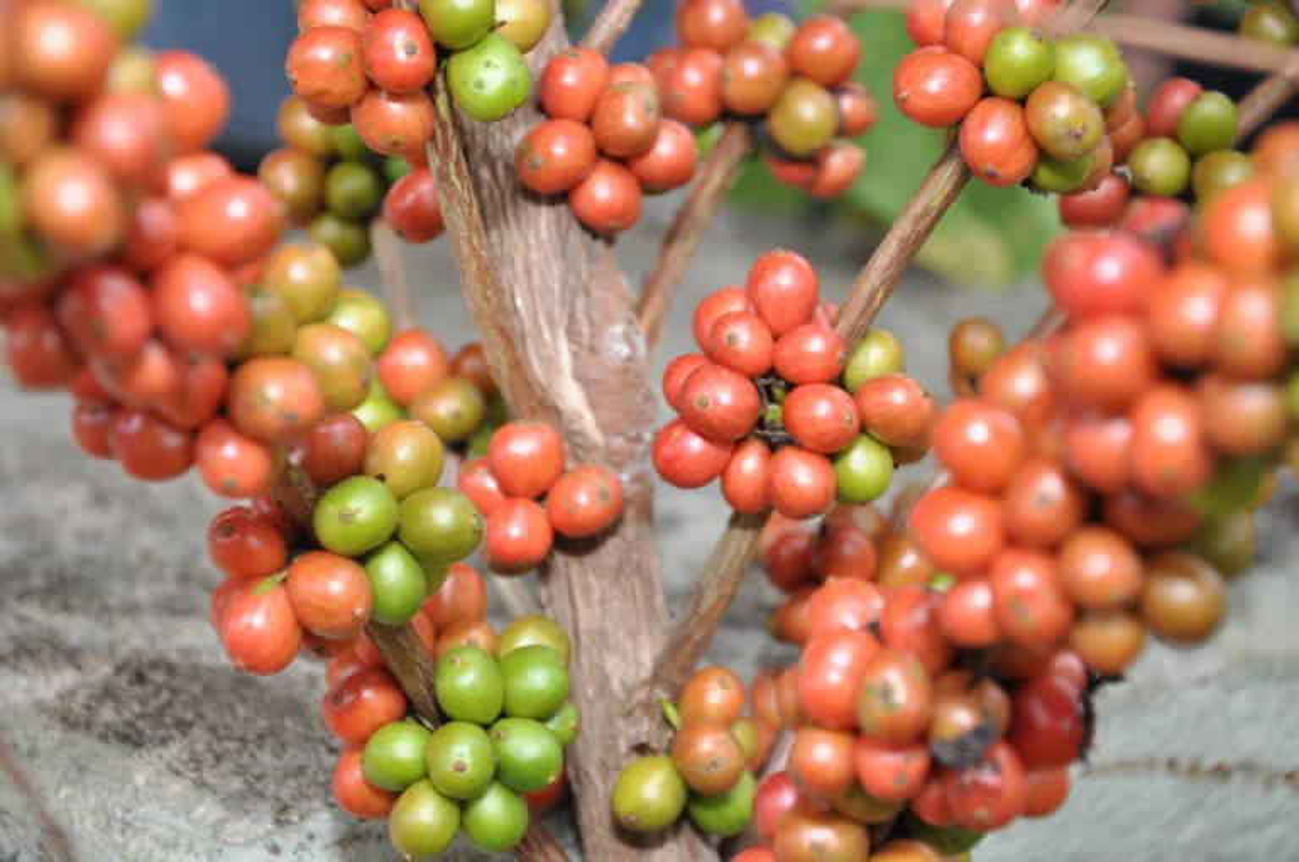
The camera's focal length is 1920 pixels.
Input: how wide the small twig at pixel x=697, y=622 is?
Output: 7 mm
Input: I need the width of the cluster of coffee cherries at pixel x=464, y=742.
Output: 42 mm
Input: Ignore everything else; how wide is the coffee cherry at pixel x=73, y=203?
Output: 12 mm
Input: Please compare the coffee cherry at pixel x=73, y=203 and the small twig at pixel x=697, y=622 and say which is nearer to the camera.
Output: the coffee cherry
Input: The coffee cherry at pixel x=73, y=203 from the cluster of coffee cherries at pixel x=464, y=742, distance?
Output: 119 mm
